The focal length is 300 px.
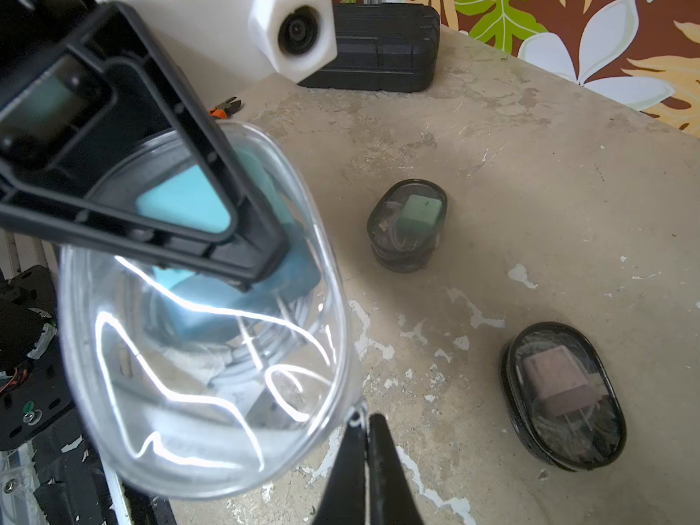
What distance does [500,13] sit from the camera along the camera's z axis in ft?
1.650

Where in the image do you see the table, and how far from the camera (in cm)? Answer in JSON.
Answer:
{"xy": [543, 178], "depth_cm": 37.4}

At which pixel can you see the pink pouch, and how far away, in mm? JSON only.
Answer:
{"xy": [563, 396], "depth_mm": 234}

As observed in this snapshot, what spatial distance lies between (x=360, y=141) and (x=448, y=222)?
183mm

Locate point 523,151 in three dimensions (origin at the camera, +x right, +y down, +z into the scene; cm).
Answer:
(23.9, -14.2, 40.1)

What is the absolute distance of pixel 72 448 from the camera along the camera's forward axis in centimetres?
29.9

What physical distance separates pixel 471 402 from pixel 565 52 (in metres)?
0.520

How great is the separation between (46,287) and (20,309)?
0.201ft

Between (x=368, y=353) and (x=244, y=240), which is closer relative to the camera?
(x=244, y=240)

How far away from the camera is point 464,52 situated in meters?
0.527

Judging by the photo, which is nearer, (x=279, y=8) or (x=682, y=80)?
(x=279, y=8)

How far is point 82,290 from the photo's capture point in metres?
0.089

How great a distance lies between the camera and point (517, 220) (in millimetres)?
351

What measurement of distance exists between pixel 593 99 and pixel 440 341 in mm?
430

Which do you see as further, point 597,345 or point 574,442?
point 597,345

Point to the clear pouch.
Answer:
(215, 387)

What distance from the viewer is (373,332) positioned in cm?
31.1

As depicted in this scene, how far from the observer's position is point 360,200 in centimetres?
39.8

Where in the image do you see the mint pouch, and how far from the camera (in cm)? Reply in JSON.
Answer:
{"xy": [422, 210], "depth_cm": 33.5}

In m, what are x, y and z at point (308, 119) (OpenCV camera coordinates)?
(-0.066, -0.215, 0.491)

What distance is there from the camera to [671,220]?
324 millimetres

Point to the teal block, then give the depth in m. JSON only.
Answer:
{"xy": [215, 304], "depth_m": 0.087}
